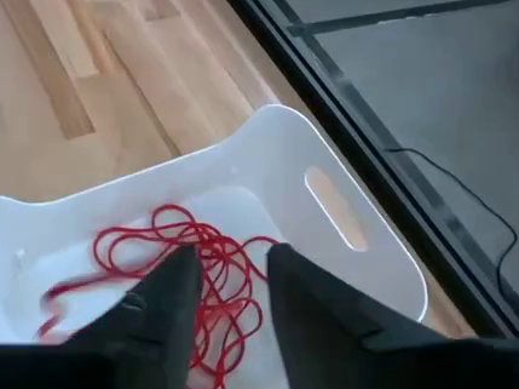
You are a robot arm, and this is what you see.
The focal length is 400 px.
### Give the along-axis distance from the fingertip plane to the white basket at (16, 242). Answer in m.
0.085 metres.

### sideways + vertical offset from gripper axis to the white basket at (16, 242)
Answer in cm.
Left: 10.7 centimetres, then down: 3.8 centimetres.

